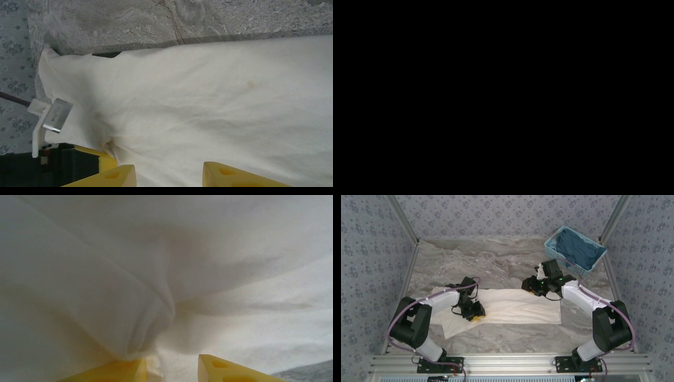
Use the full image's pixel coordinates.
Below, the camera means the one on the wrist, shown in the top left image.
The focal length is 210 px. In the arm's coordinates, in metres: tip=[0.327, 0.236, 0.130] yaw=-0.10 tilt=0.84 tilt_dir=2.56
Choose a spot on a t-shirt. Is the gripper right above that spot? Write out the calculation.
T-shirt: pixel (221, 97)
Going straight down, the gripper lands at: (266, 124)
Error right in the image ≈ -0.040 m
Error up in the image ≈ 0.020 m
Image right, in the arm's axes = (cos(yaw), sin(yaw)) = (cos(-0.10), sin(-0.10)) = (0.995, -0.100)
Image up, in the arm's axes = (-sin(yaw), cos(yaw)) = (0.100, 0.995)
Move = error right × image right + error up × image up = -0.040 × (0.995, -0.100) + 0.020 × (0.100, 0.995) = (-0.038, 0.024) m
Target = tip + move = (0.327, 0.236) + (-0.038, 0.024) = (0.289, 0.260) m
Length of the move = √((-0.038)² + 0.024²) = 0.045 m
Lined up (within 0.02 m)? 0.045 ≥ 0.02, so no
